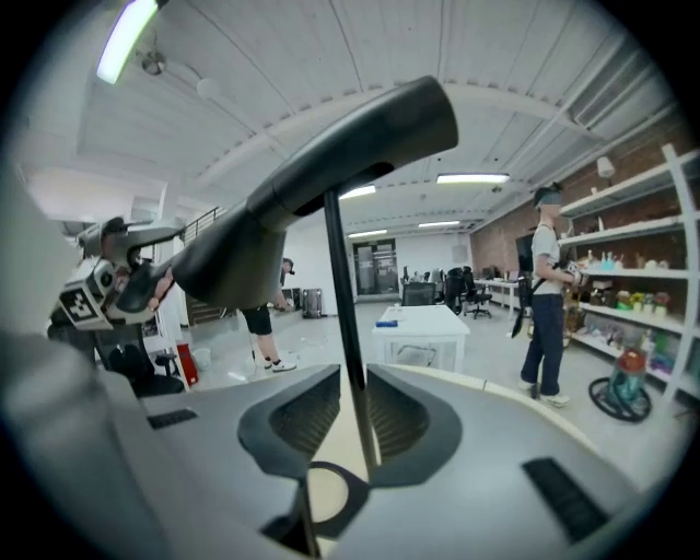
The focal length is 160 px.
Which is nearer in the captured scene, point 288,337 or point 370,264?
point 288,337

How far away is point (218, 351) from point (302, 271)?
2993 mm

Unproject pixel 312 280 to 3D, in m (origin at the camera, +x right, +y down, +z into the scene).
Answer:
(-1.161, -0.122, 4.692)

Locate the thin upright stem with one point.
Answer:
[341, 286]

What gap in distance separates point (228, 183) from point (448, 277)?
4.17 meters

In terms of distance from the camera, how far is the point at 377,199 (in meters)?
3.43

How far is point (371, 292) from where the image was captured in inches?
199.29

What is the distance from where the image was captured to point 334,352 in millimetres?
2443

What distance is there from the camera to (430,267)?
15.619 ft

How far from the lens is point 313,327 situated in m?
3.84

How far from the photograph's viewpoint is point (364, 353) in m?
2.32

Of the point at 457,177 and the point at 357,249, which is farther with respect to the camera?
the point at 357,249

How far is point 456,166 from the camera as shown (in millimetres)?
2164

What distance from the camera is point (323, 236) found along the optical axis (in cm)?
460.0

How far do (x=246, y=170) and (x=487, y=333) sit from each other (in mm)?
4699

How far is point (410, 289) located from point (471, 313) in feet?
7.94

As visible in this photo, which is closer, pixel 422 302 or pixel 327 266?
pixel 422 302

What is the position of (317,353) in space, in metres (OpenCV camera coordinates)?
(-0.537, 1.074, 2.422)
